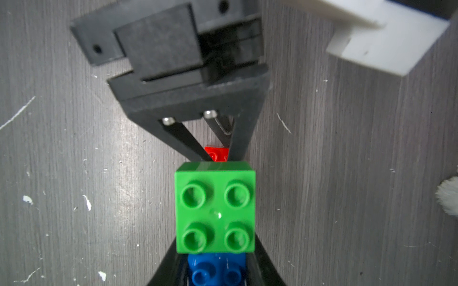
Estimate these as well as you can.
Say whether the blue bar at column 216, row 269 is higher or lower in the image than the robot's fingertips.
The blue bar at column 216, row 269 is lower in the image.
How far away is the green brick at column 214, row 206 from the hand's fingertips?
About 1.6 in.
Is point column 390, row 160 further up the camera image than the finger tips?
Yes.
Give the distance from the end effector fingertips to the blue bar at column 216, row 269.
My estimate: 0.7 in.
